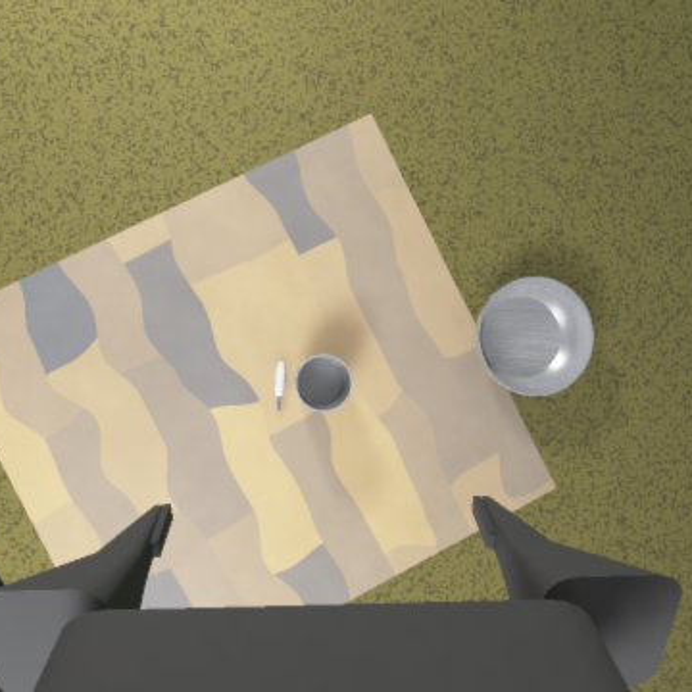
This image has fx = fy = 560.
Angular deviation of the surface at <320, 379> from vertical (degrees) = 90°
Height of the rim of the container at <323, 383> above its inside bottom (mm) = 46mm
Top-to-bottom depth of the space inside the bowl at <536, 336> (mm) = 28mm
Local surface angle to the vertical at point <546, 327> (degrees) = 90°
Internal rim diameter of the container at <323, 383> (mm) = 44mm
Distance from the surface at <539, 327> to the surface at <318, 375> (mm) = 207mm
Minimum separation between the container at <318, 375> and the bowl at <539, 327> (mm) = 114mm
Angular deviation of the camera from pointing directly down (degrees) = 8°
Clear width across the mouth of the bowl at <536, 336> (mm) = 100mm
